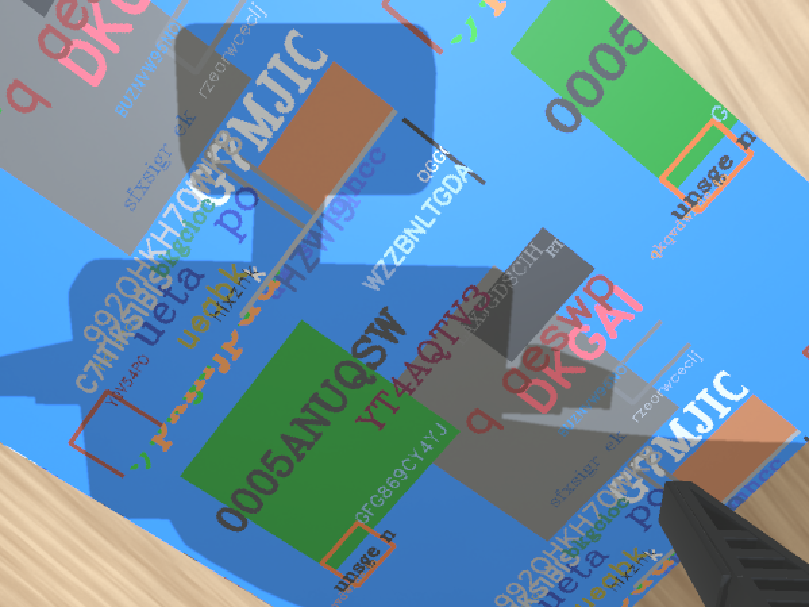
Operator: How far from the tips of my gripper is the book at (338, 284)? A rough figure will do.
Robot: About 8 centimeters
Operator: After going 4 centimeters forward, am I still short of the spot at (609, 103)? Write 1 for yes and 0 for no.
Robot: 1
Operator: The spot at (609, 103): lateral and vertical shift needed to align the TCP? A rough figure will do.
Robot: 6 centimeters to the right; 4 centimeters up
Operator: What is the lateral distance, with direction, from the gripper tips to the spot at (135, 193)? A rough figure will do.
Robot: 5 centimeters to the left
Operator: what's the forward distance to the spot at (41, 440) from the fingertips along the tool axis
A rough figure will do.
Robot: About 7 centimeters
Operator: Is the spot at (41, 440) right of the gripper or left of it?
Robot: Left
